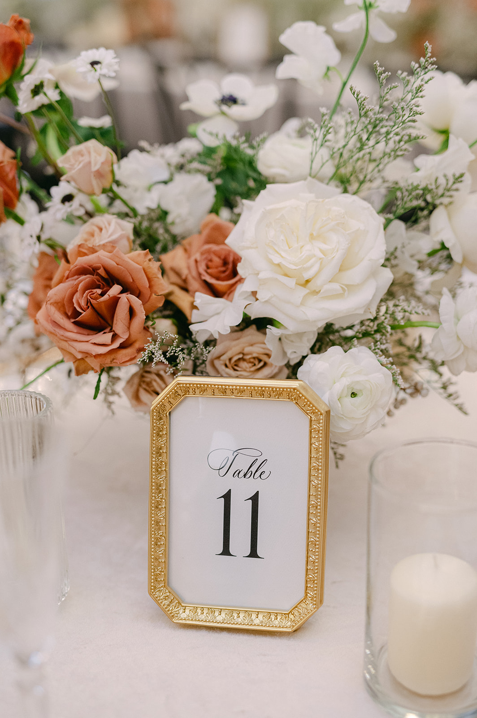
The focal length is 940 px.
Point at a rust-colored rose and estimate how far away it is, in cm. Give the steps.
Position in the image: (101, 306)
Edge pixels: (67, 361), (137, 251)
Size in the image = sqrt((137 - 67)^2 + (361 - 251)^2) = 130 px
Physical size ≈ 9.0 cm
Depth = focal length * physical size / size in the image = 940 * 9.0 / 130 = 65.1 cm
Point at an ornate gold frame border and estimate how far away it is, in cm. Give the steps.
Position in the image: (314, 501)
Edge pixels: (239, 380), (239, 626)
Size in the image = 626 - 380 = 246 px
Physical size ≈ 16.0 cm
Depth = focal length * physical size / size in the image = 940 * 16.0 / 246 = 61.1 cm
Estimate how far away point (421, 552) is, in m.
0.543
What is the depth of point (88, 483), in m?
0.804
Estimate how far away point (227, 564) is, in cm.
62.3
